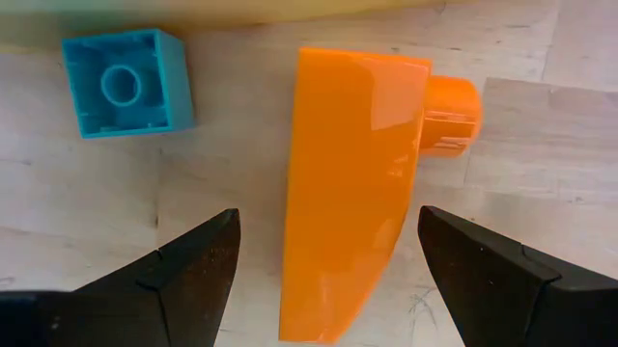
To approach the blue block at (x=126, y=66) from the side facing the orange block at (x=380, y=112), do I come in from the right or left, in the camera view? Right.
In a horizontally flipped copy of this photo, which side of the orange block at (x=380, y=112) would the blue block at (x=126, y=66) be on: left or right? Right.
